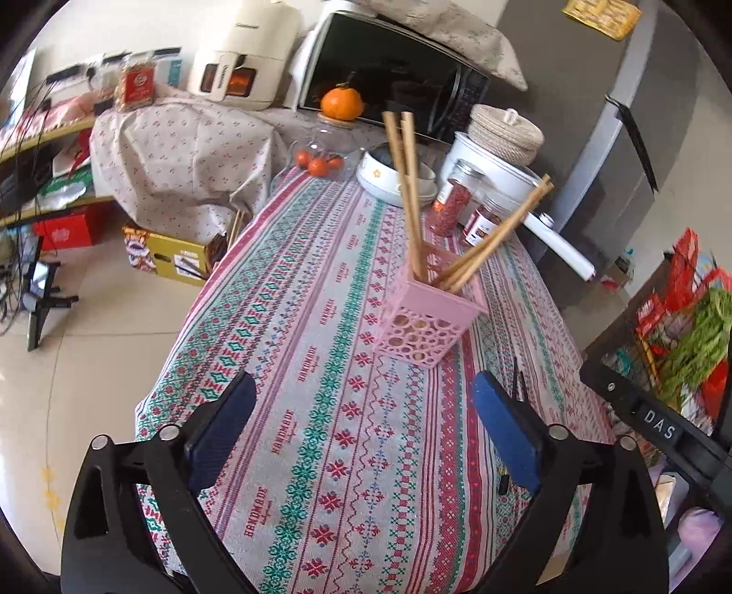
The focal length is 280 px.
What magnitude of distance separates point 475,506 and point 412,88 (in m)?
0.76

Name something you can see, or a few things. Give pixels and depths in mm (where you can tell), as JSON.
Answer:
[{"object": "orange", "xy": [340, 103], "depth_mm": 431}, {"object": "patterned tablecloth", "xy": [320, 364], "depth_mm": 253}, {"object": "pink holder", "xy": [425, 315], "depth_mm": 240}, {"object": "bowl", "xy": [393, 178]}]

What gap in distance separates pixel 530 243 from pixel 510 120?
366 mm

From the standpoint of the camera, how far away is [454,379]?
0.948ft

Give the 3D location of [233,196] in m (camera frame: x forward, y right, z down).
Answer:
(0.601, -0.322, -0.249)

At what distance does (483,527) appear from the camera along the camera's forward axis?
0.17m

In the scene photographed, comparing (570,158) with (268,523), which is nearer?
(268,523)

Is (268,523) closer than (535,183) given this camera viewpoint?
Yes

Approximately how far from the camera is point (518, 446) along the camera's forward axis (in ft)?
0.23

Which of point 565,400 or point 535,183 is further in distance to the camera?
point 535,183

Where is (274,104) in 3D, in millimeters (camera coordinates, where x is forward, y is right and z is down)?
(574, -236, -499)

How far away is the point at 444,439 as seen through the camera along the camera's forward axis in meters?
0.23

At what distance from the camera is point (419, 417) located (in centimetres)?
24.4

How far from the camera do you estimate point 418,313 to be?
23.9 centimetres

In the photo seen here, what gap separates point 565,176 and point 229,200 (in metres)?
0.87

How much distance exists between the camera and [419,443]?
223 mm

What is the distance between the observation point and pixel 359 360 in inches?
10.67

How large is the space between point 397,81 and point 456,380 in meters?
0.63
